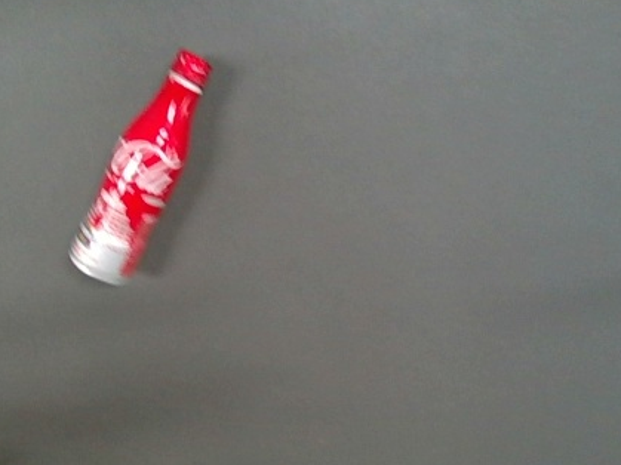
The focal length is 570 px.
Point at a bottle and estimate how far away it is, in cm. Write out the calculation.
Position in the image: (147, 160)
Opposite edges: (94, 277), (196, 55)
Span in pixels = sqrt((196 - 94)**2 + (277 - 55)**2) = 244 px
Actual span ~ 18.2 cm
Depth = focal length * actual span / span in pixels = 570 * 18.2 / 244 = 42.5 cm
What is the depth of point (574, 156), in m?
0.480
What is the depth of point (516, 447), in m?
0.573
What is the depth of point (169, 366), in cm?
53.5
